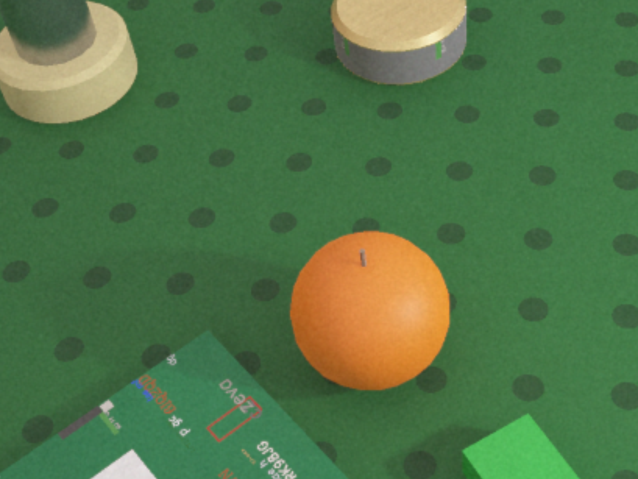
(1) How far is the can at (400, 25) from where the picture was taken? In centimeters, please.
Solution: 66.1 centimetres.
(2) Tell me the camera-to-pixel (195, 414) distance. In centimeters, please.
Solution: 52.7 centimetres.
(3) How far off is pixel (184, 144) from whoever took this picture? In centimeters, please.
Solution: 66.6 centimetres.
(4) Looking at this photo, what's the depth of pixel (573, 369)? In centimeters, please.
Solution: 53.1 centimetres.
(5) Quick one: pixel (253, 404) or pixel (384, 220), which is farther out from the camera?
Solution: Pixel (384, 220).
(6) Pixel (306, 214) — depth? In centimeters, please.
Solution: 61.8 centimetres.
